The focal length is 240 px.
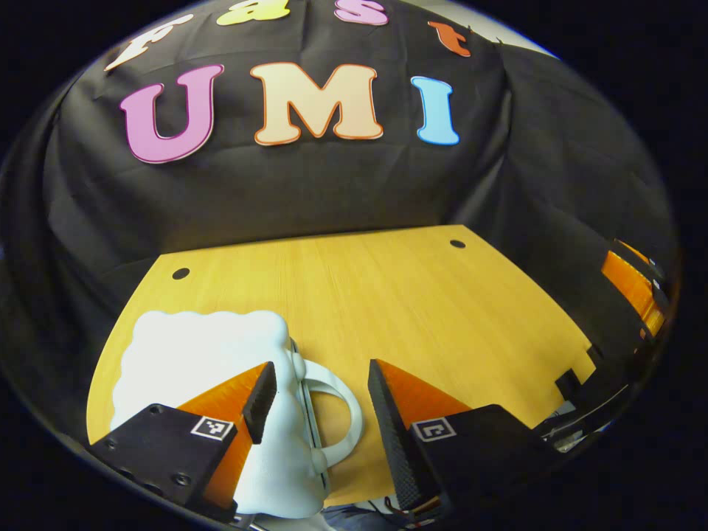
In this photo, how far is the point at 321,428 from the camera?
237 mm

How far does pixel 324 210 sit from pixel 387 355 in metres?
0.473

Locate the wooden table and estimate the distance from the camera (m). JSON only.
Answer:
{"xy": [371, 295], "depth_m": 0.491}

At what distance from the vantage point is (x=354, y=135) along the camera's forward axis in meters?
0.533

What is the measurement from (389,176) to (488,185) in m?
0.436

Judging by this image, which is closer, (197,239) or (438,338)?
(438,338)

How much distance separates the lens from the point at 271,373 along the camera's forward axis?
0.122 meters

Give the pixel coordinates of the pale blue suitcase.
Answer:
[194, 355]

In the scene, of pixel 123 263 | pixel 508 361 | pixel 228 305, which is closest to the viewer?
pixel 508 361

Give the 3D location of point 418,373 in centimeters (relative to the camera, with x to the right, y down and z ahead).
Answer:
(10.7, 19.2, 33.0)

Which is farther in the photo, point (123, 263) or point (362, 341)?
point (123, 263)

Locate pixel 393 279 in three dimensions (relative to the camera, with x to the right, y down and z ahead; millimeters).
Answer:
(91, 37, 537)

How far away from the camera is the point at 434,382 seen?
1.032 feet

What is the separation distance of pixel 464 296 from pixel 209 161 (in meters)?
0.714

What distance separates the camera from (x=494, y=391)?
28.8 centimetres

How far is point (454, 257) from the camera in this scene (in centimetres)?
63.9

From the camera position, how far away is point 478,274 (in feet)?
1.874

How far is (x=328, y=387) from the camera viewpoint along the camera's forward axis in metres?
0.265

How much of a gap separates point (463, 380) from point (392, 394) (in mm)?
304
